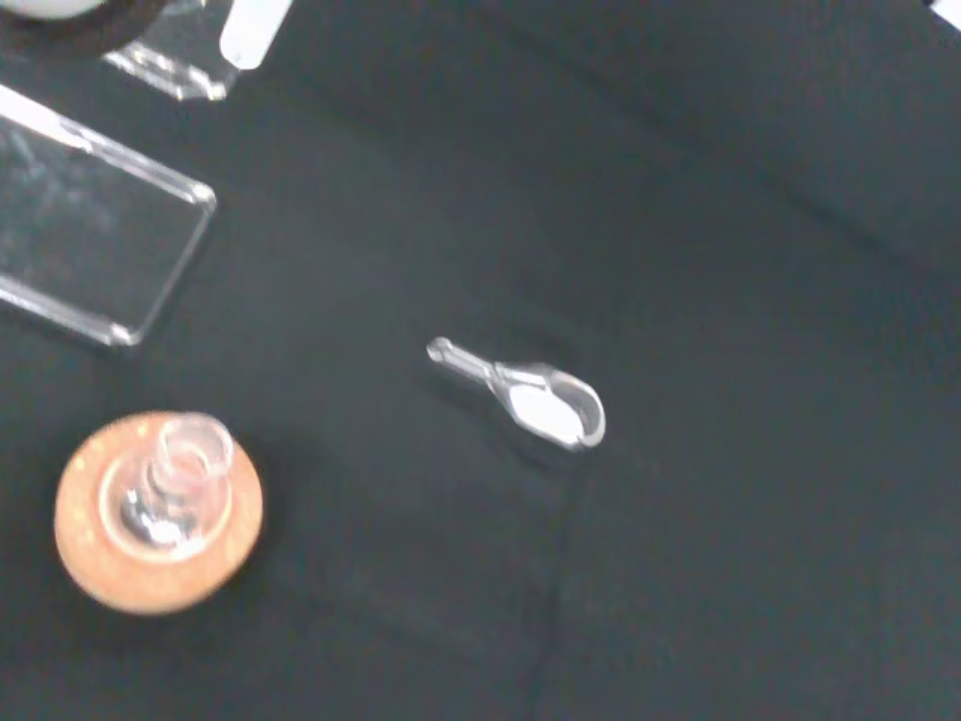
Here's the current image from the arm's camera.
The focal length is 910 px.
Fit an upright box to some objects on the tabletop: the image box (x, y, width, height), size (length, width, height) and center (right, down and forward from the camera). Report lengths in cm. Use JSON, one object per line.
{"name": "clear glass scoop", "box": [426, 338, 179, 113], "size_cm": [10.6, 3.1, 1.9], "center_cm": [2.2, 1.7, 50.2]}

